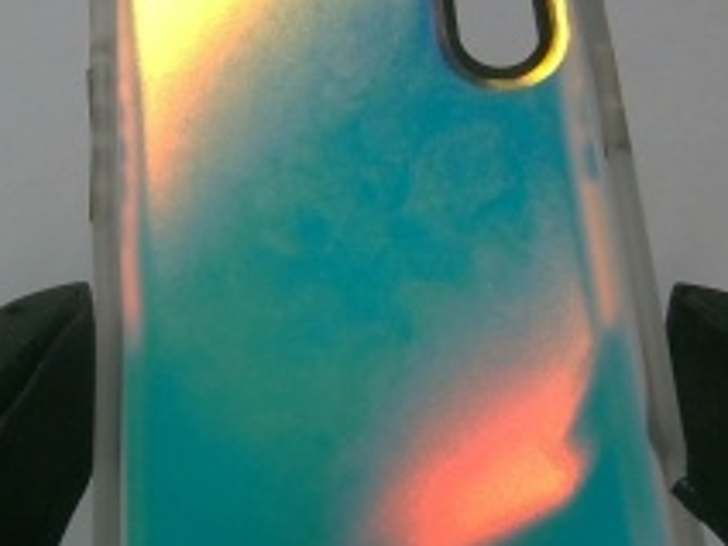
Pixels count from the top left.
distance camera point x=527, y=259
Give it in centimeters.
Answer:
Approximately 8.8 centimeters.
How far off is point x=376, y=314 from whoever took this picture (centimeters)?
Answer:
Point x=376, y=314 sits about 8.7 centimeters away.
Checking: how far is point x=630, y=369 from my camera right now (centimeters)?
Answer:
Close to 8.6 centimeters.
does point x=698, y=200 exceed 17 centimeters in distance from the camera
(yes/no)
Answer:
Yes.
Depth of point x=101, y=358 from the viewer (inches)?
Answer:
Somewhere near 3.3 inches.
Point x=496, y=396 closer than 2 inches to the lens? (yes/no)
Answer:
No.
